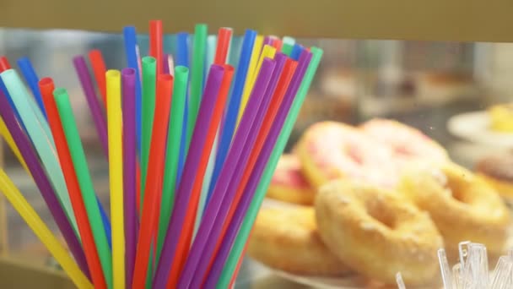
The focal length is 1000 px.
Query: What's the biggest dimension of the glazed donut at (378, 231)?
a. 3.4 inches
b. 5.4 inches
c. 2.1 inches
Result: a
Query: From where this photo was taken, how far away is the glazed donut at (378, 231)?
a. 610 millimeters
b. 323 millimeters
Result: a
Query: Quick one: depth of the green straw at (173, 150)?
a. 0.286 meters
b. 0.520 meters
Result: b
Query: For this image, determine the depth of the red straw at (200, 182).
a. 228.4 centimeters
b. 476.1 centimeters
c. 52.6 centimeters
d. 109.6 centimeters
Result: c
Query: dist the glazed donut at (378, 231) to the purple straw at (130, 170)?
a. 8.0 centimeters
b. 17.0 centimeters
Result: b
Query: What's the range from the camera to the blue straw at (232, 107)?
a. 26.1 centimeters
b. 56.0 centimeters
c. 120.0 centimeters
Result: b
